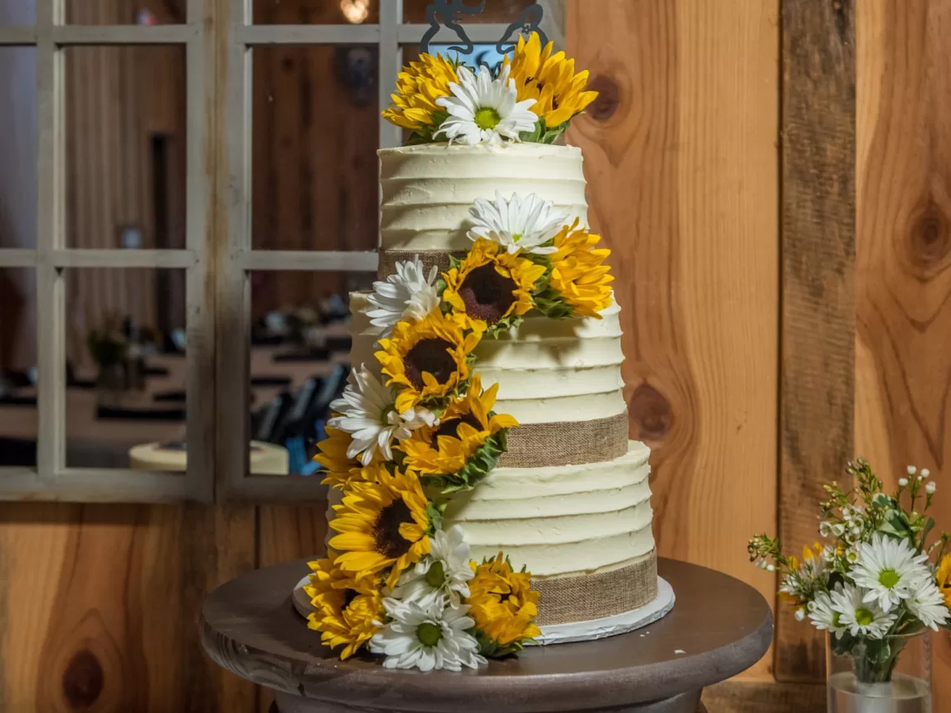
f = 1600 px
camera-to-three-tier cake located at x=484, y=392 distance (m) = 1.2
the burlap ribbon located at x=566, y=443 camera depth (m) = 1.2
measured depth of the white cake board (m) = 1.2
